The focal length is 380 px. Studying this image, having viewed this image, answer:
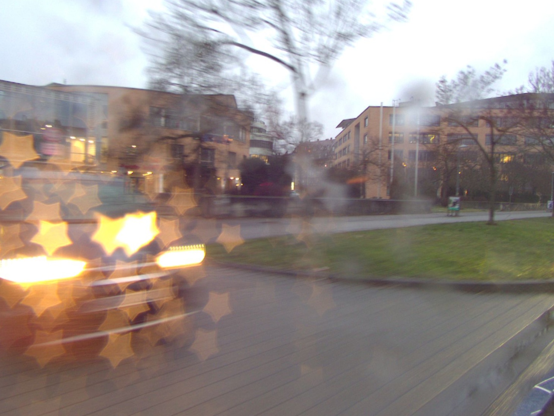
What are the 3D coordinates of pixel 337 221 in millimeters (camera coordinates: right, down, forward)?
(2413, 526, 15474)

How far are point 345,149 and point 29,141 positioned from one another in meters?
24.8

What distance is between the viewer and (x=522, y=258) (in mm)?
8819

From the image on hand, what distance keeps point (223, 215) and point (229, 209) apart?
63 centimetres

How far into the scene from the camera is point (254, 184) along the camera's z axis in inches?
1024

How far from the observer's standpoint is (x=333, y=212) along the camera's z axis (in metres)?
19.9

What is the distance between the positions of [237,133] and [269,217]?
292 inches

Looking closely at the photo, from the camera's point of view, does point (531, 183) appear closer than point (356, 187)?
No

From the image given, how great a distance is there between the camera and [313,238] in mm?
8731

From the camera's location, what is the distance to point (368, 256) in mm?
7387

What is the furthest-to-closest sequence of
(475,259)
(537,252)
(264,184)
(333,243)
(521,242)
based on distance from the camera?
(264,184), (521,242), (537,252), (333,243), (475,259)

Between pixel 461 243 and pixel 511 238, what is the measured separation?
3.36 meters

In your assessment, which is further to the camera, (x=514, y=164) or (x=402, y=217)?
(x=514, y=164)

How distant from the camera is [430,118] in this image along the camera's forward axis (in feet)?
61.5

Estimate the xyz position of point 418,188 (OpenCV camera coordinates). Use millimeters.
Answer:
(13689, -1880, 38167)

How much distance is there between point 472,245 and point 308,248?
18.6 feet

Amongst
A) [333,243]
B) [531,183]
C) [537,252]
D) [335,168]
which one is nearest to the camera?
[333,243]

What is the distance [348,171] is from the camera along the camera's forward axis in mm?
30262

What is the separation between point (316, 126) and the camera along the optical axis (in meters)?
27.4

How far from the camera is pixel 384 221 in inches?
667

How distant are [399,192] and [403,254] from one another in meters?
31.7

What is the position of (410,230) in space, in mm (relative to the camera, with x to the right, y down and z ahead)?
(4559, 733, 13433)
